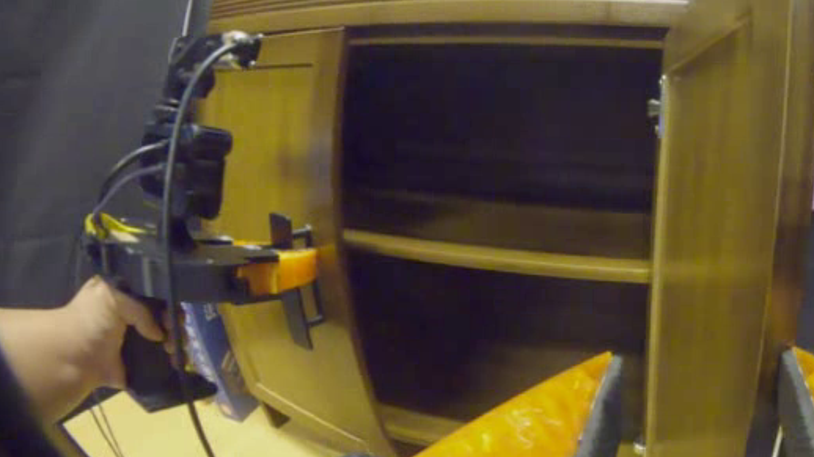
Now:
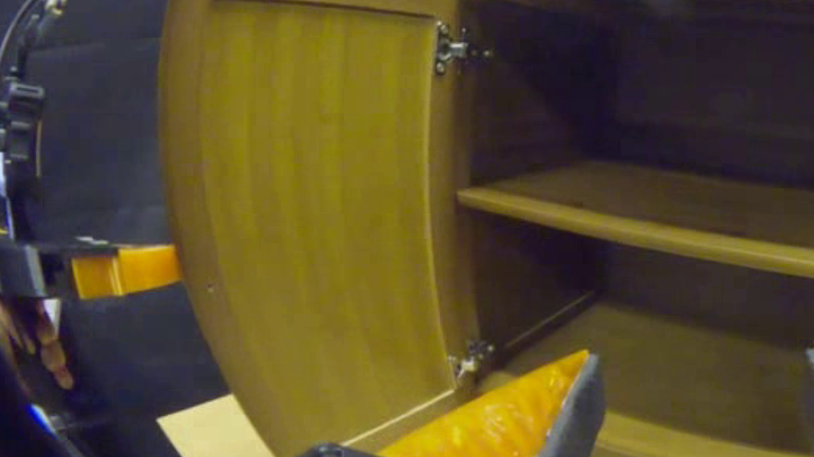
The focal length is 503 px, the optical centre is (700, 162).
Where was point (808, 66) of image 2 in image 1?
[506, 91]
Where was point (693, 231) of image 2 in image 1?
[383, 234]
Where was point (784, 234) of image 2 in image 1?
[456, 233]
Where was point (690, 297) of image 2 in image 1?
[437, 304]
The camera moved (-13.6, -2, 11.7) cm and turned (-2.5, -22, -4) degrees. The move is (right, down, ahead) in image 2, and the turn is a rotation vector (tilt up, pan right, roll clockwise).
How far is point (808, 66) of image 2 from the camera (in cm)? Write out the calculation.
In image 1: (506, 91)
Lens distortion: too large to triangulate
Depth: about 63.4 cm
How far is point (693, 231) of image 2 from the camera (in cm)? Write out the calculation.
In image 1: (383, 234)
Lens distortion: too large to triangulate
Depth: about 41.9 cm
